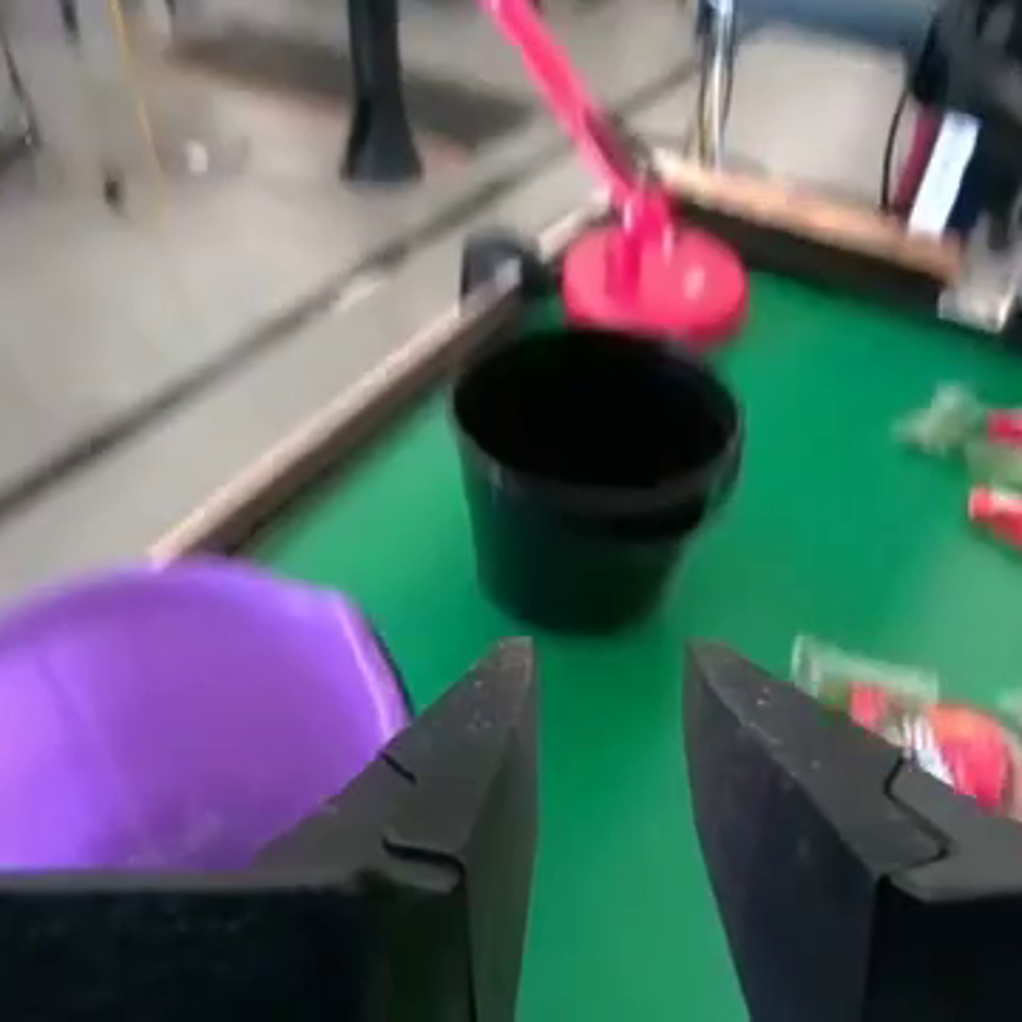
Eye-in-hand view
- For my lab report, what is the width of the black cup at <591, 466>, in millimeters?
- ~127 millimeters
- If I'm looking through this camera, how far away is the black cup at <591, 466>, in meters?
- ~0.544 meters
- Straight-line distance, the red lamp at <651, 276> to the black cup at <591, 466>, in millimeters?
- ~231 millimeters
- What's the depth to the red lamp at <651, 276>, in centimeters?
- ~70.5 centimeters
